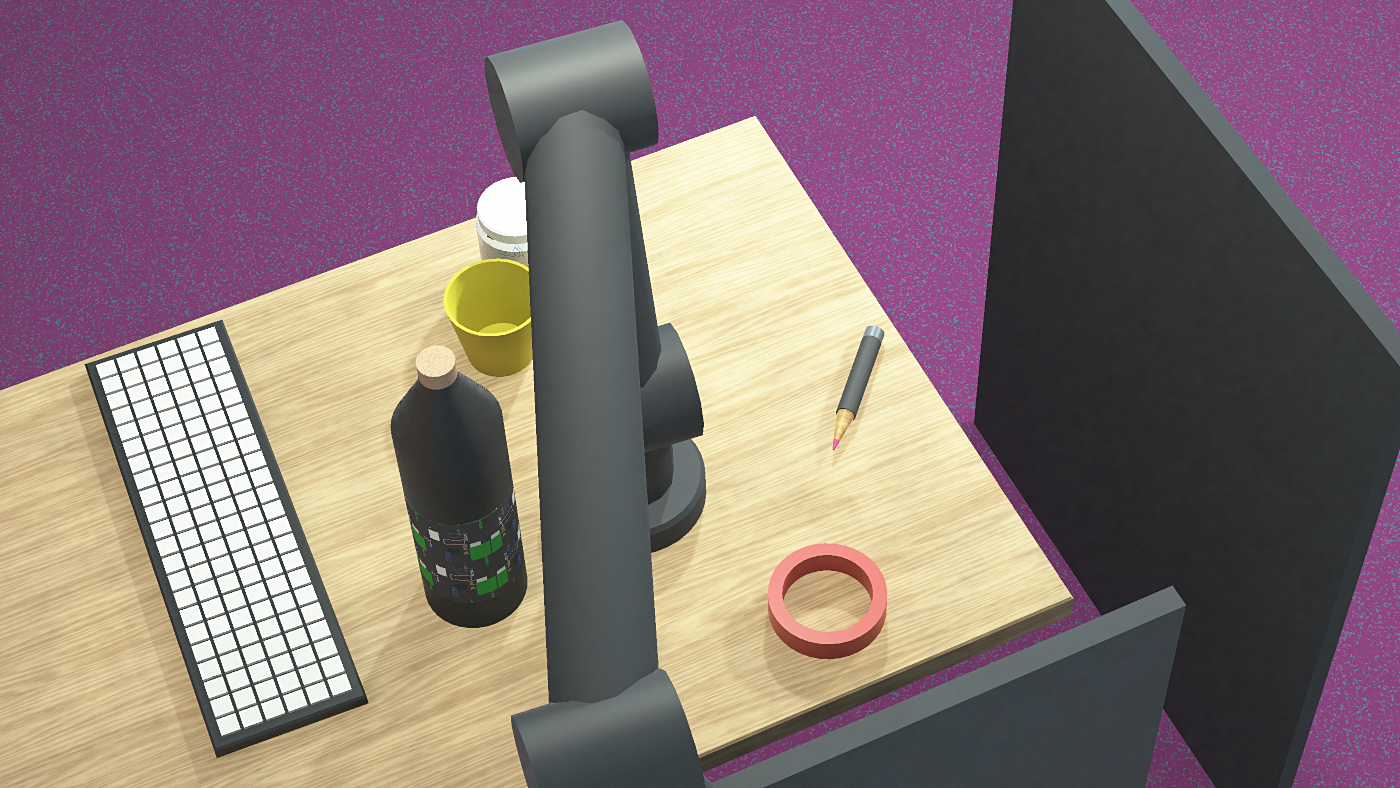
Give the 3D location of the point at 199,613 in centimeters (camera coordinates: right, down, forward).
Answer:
(-42.1, 18.5, 217.1)

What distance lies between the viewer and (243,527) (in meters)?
2.226

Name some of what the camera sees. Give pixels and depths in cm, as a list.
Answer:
- marker (857, 380): 229.6 cm
- bottle (459, 494): 201.8 cm

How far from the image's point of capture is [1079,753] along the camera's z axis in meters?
2.097

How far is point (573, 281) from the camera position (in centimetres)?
185.7

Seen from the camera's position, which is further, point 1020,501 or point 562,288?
point 1020,501

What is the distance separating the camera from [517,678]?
214.3cm

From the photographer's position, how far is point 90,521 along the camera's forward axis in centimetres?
225.1

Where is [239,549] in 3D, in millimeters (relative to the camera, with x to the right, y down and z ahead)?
(-394, 133, 2210)

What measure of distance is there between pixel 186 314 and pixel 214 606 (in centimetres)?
117.4

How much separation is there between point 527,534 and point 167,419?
34.5 centimetres

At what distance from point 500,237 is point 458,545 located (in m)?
0.353

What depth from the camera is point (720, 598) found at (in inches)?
85.99

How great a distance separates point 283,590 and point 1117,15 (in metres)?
0.917

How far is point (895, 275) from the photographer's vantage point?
129.60 inches

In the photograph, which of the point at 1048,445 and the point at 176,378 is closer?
the point at 176,378

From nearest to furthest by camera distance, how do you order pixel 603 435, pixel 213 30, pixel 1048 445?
1. pixel 603 435
2. pixel 1048 445
3. pixel 213 30

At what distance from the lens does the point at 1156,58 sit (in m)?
2.336
